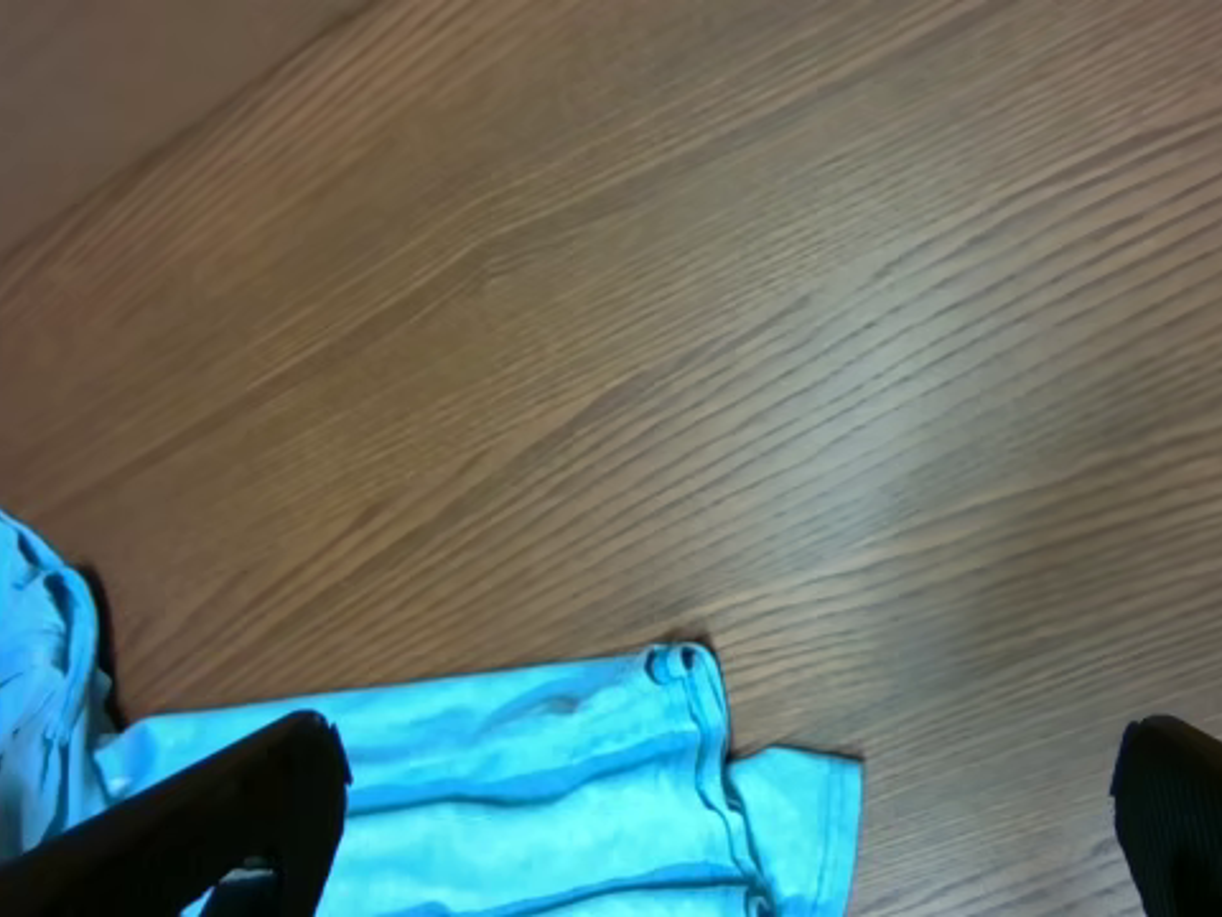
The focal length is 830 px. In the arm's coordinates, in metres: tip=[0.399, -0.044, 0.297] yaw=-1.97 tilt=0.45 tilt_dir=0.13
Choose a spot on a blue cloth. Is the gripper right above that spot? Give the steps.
Blue cloth: pixel (551, 801)
Spot straight below the gripper: (885, 503)
Error right in the image ≈ -0.168 m
Error up in the image ≈ -0.159 m
Image right, in the arm's axes = (cos(yaw), sin(yaw)) = (cos(-1.97), sin(-1.97)) = (-0.389, -0.921)
Image up, in the arm's axes = (-sin(yaw), cos(yaw)) = (0.921, -0.389)
Move = error right × image right + error up × image up = -0.168 × (-0.389, -0.921) + (-0.159) × (0.921, -0.389) = (-0.081, 0.217) m
Goal = tip + move = (0.399, -0.044) + (-0.081, 0.217) = (0.318, 0.173) m
Distance to move = √((-0.081)² + 0.217²) = 0.232 m
Lined up (within 0.02 m)? 0.232 ≥ 0.02, so no
